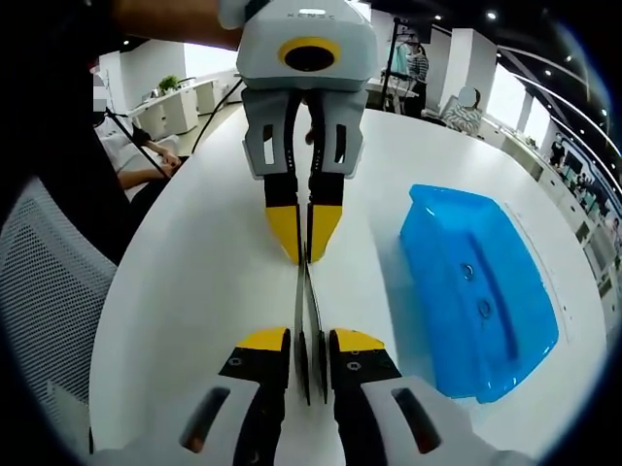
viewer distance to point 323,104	11.2 centimetres
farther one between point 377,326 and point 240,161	point 240,161
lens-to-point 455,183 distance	27.1 centimetres
